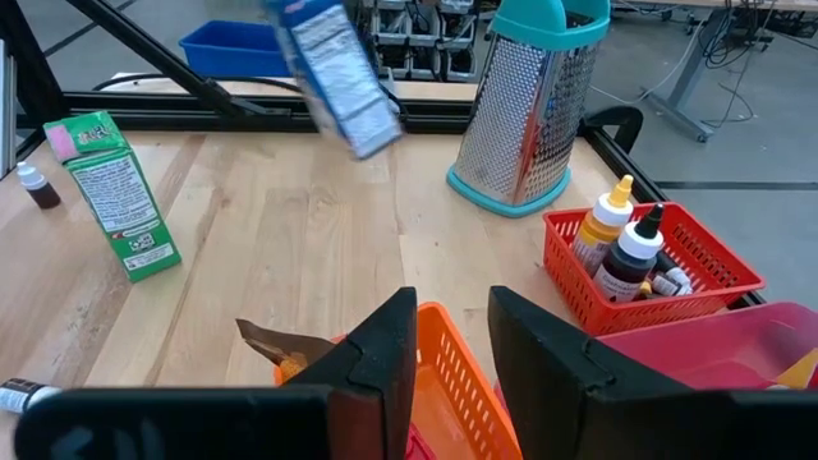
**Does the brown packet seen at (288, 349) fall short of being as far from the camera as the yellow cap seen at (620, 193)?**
yes

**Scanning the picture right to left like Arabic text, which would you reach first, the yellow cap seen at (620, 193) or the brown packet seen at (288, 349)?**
the yellow cap

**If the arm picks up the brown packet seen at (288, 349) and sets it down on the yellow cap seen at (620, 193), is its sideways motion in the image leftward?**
no

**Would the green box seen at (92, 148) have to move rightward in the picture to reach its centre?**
yes

